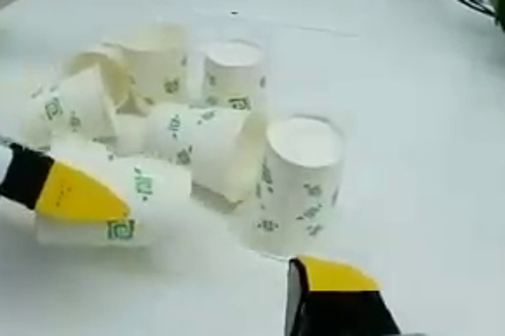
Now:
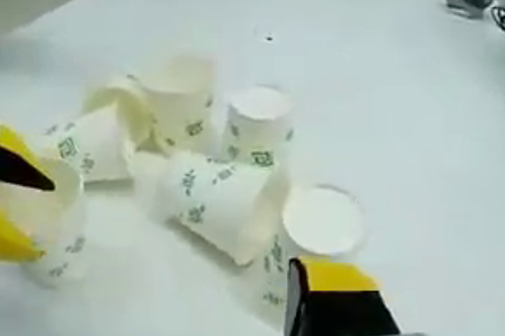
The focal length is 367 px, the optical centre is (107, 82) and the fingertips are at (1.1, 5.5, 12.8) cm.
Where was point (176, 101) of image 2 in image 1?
[154, 60]
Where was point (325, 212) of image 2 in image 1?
[305, 137]
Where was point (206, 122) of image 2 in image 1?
[182, 81]
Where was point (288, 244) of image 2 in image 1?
[275, 162]
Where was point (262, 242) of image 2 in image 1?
[249, 180]
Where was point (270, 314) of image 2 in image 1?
[266, 243]
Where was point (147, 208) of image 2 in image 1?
[135, 156]
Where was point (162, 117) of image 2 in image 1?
[140, 78]
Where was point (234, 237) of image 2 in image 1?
[222, 177]
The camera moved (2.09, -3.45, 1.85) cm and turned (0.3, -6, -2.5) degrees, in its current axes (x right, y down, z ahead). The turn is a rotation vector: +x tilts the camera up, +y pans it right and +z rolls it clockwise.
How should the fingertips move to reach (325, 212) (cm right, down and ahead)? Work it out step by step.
Same point in image 1: (305, 137)
Lens distortion: too large to triangulate
Depth by eye ≈ 17.5 cm
Right of the camera ≈ 12.5 cm
Down from the camera ≈ 7.5 cm
Offset = (right, down, depth) − fingertips = (12.5, 7.5, 17.5) − (1.1, 5.5, 12.8) = (11.4, 2.0, 4.7) cm
Between the fingers? no
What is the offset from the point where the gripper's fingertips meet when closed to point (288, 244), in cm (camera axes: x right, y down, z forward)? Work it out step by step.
Same point in image 1: (275, 162)
Lens distortion: too large to triangulate
Depth by eye ≈ 17.0 cm
Right of the camera ≈ 9.9 cm
Down from the camera ≈ 8.9 cm
Offset = (right, down, depth) − fingertips = (9.9, 8.9, 17.0) − (1.1, 5.5, 12.8) = (8.8, 3.4, 4.2) cm
Between the fingers? no
